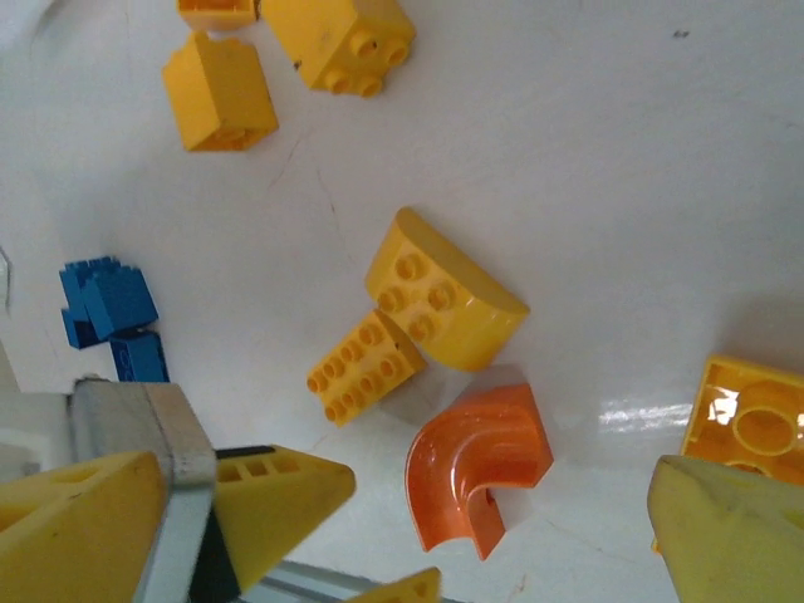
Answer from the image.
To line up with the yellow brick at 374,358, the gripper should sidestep left.
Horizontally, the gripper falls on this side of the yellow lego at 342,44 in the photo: right
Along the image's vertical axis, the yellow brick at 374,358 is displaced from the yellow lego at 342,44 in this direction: down.
